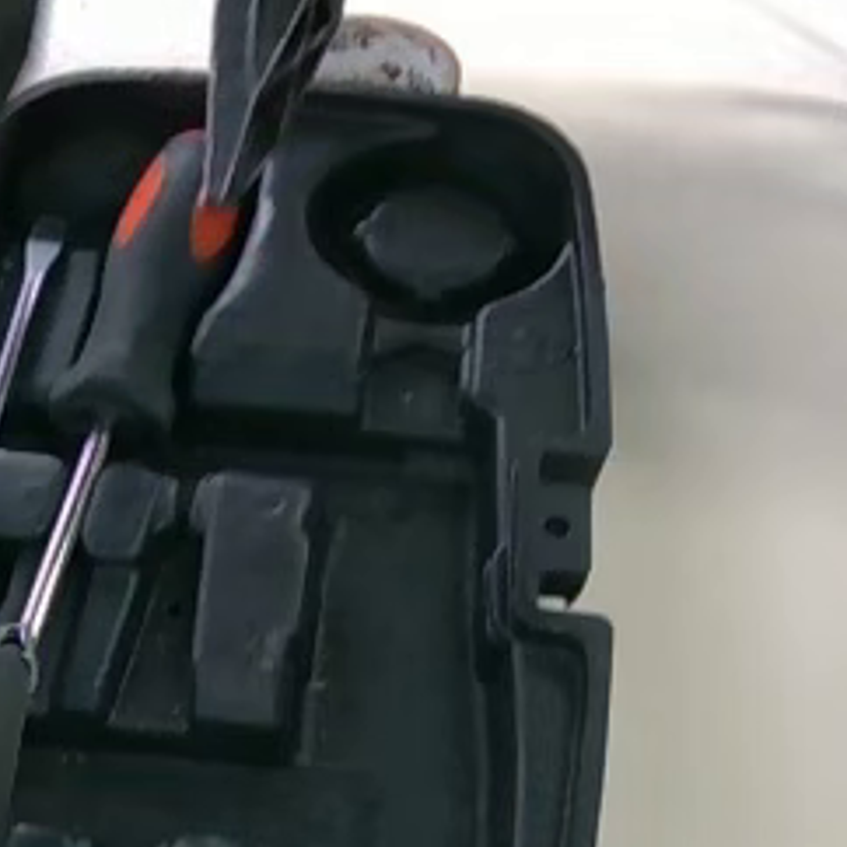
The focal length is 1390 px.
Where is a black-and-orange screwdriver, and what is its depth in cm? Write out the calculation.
Position in the image: (169, 257)
Opposite edges: (64, 372), (172, 413)
Size in the image = √((172 - 64)² + (413 - 372)²) = 116 px
Actual size ≈ 2.3 cm
Distance = focal length · actual size / size in the image = 1390 · 2.3 / 116 = 27.6 cm
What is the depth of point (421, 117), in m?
0.32
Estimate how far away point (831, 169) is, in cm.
34.8
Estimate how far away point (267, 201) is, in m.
0.30
